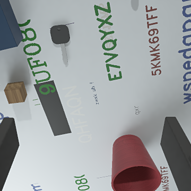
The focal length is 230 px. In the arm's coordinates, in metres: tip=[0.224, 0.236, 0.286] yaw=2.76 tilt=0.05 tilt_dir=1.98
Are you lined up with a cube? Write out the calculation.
Cube: pixel (15, 92)
Going straight down, the gripper lands at: (84, 38)
Gap right in the picture ≈ -0.099 m
Gap up in the picture ≈ -0.068 m
Picture right, in the arm's axes = (cos(yaw), sin(yaw)) = (cos(2.76), sin(2.76)) = (-0.928, 0.372)
Picture up, in the arm's axes = (-sin(yaw), cos(yaw)) = (-0.372, -0.928)
Move = gap right · picture right + gap up · picture up = -0.099 · (-0.928, 0.372) + (-0.068) · (-0.372, -0.928) = (0.117, 0.026) m
Target = tip + move = (0.224, 0.236) + (0.117, 0.026) = (0.341, 0.262) m
Length of the move = √(0.117² + 0.026²) = 0.120 m
Lined up (within 0.02 m)? 0.120 ≥ 0.02, so no
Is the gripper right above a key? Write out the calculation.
Key: pixel (60, 38)
Going straight down, the gripper lands at: (84, 38)
Gap right in the picture ≈ -0.032 m
Gap up in the picture ≈ 0.002 m
Picture right, in the arm's axes = (cos(yaw), sin(yaw)) = (cos(2.76), sin(2.76)) = (-0.928, 0.372)
Picture up, in the arm's axes = (-sin(yaw), cos(yaw)) = (-0.372, -0.928)
Move = gap right · picture right + gap up · picture up = -0.032 · (-0.928, 0.372) + 0.002 · (-0.372, -0.928) = (0.029, -0.014) m
Target = tip + move = (0.224, 0.236) + (0.029, -0.014) = (0.253, 0.222) m
Length of the move = √(0.029² + (-0.014)²) = 0.032 m
Lined up (within 0.02 m)? 0.032 ≥ 0.02, so no
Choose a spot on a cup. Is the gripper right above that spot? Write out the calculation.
Cup: pixel (131, 156)
Going straight down, the gripper lands at: (84, 38)
Gap right in the picture ≈ 0.066 m
Gap up in the picture ≈ -0.164 m
Picture right, in the arm's axes = (cos(yaw), sin(yaw)) = (cos(2.76), sin(2.76)) = (-0.928, 0.372)
Picture up, in the arm's axes = (-sin(yaw), cos(yaw)) = (-0.372, -0.928)
Move = gap right · picture right + gap up · picture up = 0.066 · (-0.928, 0.372) + (-0.164) · (-0.372, -0.928) = (0.000, 0.177) m
Target = tip + move = (0.224, 0.236) + (0.000, 0.177) = (0.224, 0.413) m
Length of the move = √(0.000² + 0.177²) = 0.177 m
Lined up (within 0.02 m)? 0.177 ≥ 0.02, so no
